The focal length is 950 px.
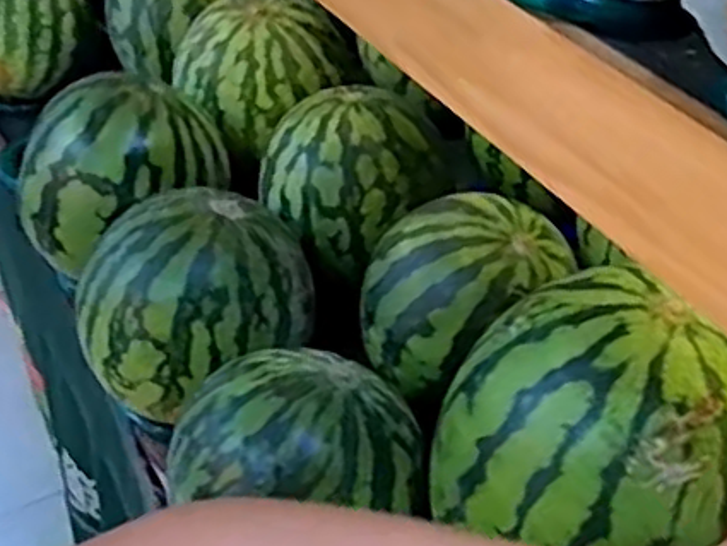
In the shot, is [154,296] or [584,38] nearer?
[584,38]

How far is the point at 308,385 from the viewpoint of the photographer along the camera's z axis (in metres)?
0.706

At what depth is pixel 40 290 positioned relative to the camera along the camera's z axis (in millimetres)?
1442

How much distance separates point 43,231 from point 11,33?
458 mm

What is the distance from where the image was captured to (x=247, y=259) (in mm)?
859

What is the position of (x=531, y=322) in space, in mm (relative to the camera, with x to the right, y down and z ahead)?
(111, 33, 622)

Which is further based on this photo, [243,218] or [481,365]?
[243,218]

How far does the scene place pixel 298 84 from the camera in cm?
111.9

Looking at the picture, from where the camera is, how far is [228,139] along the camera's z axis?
1.150 metres

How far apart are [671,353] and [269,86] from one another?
2.196 ft

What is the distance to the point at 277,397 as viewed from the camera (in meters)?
0.696

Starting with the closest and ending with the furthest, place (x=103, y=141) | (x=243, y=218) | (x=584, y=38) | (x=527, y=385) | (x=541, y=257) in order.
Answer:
(x=584, y=38) → (x=527, y=385) → (x=541, y=257) → (x=243, y=218) → (x=103, y=141)

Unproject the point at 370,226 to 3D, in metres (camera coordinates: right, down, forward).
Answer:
(0.007, -0.046, 0.949)

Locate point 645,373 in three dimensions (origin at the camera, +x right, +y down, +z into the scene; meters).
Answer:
(0.170, 0.061, 0.563)

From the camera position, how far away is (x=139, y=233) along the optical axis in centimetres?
86.4

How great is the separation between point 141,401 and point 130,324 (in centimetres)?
8.5

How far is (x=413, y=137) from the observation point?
96.5 centimetres

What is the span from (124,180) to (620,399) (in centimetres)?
63.1

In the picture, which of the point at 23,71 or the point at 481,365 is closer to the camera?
the point at 481,365

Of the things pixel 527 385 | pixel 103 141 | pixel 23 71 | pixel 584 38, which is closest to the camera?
pixel 584 38

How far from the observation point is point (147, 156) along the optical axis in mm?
1018

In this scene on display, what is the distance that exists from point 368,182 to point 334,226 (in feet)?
0.189

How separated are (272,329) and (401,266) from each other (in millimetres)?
126
